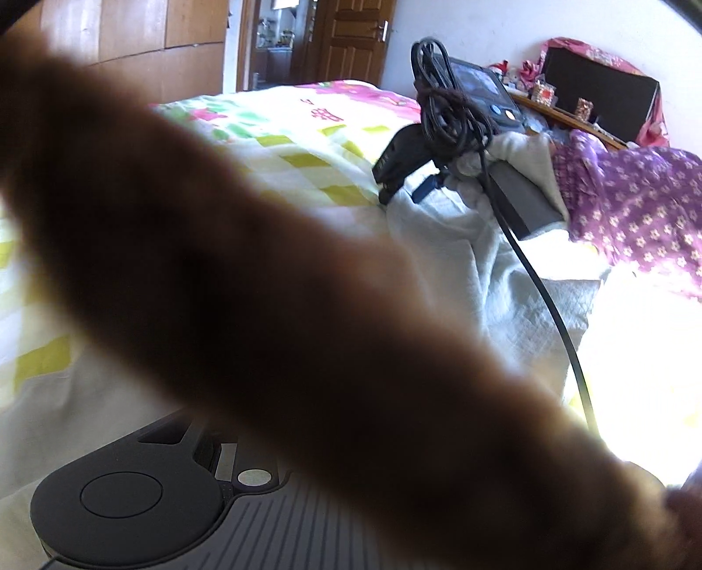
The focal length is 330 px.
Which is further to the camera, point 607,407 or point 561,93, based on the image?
point 561,93

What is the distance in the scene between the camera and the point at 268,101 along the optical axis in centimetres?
75.6

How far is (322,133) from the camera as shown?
1.756 feet

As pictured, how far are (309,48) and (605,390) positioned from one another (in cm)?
348.3

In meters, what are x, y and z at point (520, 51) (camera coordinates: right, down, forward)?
(1.002, -1.481, 1.316)

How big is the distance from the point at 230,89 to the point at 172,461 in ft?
8.467

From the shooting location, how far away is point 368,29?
1.916m

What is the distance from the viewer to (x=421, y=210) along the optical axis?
32.6cm

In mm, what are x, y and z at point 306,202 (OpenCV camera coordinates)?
(-47, -104, 330)

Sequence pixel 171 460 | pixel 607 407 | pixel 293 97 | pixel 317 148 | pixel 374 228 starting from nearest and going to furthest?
pixel 171 460
pixel 607 407
pixel 374 228
pixel 317 148
pixel 293 97

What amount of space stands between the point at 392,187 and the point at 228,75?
2299mm

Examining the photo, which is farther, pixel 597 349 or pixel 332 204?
pixel 332 204

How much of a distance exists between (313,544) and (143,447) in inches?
1.92

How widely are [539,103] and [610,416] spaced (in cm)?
139.7

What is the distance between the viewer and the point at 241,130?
51.2 centimetres

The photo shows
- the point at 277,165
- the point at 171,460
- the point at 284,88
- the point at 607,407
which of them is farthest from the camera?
the point at 284,88

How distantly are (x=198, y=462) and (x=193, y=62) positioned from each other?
91.39 inches

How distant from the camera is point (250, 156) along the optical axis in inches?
16.51

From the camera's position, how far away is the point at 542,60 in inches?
44.87

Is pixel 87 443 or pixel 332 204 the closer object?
pixel 87 443

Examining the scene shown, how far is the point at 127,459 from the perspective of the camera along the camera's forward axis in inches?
2.23

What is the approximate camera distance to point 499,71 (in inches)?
53.49

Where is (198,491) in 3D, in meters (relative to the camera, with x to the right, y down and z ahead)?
(-0.031, 0.039, 0.053)
